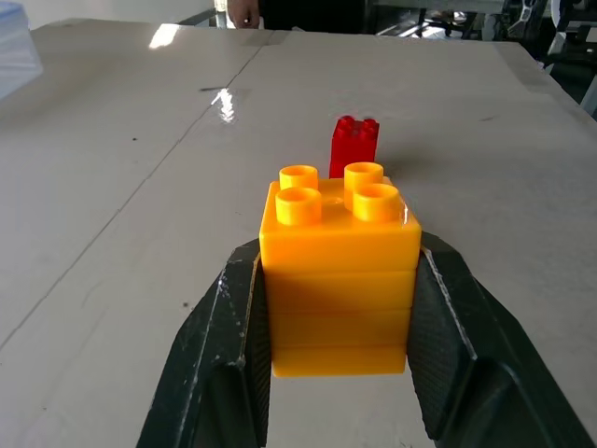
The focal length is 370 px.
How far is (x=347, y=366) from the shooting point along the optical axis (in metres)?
0.085

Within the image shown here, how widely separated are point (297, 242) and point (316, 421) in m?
0.092

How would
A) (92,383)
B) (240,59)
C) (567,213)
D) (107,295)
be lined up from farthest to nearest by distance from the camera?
(240,59), (567,213), (107,295), (92,383)

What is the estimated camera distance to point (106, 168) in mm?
282

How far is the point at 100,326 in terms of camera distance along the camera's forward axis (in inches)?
6.90

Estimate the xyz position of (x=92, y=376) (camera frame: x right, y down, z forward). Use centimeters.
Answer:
(-8.7, 6.5, 15.6)

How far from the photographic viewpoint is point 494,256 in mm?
212

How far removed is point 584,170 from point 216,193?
11.17 inches

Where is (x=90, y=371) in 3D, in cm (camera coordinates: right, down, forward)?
(-9.0, 6.4, 15.7)

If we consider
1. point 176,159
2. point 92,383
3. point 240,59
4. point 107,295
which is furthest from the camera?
point 240,59

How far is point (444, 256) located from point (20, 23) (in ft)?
1.694

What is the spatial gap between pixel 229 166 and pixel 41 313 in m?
0.156

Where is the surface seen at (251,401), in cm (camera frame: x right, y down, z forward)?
(-0.8, 3.0, 6.2)

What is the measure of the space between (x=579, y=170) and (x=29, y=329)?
0.378 m

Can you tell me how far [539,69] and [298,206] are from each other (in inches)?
21.61

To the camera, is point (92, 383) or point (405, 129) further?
point (405, 129)

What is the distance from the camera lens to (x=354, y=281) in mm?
76

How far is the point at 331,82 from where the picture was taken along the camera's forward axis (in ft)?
1.402

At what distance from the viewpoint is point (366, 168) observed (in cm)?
8.6

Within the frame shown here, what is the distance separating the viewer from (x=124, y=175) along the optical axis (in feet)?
0.903

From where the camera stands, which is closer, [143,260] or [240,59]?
[143,260]

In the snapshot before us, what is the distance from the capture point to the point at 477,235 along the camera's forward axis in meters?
0.225

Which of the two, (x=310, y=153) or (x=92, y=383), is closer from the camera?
(x=92, y=383)
